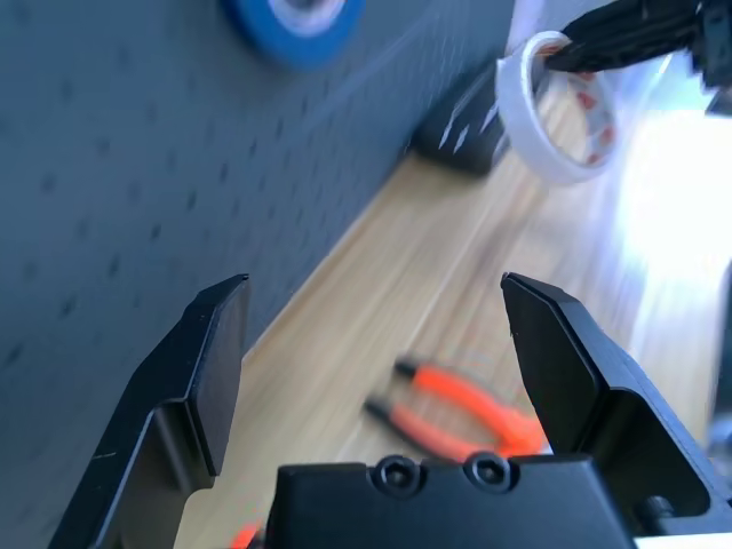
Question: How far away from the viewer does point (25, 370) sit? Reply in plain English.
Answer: 17.7 cm.

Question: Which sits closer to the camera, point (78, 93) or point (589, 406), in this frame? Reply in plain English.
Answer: Point (589, 406), I think.

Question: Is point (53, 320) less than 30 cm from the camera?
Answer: yes

